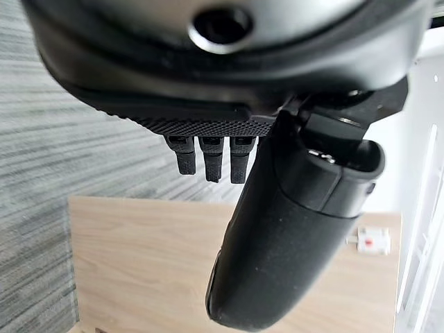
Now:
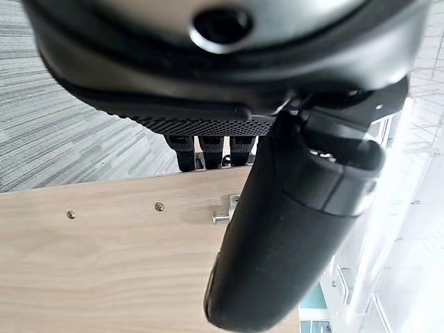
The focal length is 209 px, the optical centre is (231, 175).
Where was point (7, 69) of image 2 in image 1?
hidden
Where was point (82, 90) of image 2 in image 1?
on the gripper
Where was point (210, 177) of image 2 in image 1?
hidden
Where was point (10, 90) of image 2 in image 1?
hidden
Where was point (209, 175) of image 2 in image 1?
hidden
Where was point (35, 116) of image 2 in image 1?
hidden
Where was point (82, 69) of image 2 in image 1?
on the gripper
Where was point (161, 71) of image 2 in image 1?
on the gripper
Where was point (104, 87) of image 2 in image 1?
on the gripper
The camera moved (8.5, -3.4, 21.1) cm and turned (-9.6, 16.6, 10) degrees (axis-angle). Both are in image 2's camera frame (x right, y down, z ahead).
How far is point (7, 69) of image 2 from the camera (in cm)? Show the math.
Match in image 1: hidden, so can't triangulate
Depth ≈ 74.4 cm
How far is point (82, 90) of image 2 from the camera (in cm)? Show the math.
Match in image 1: it moves with the camera, so can't triangulate
Depth ≈ 5.9 cm
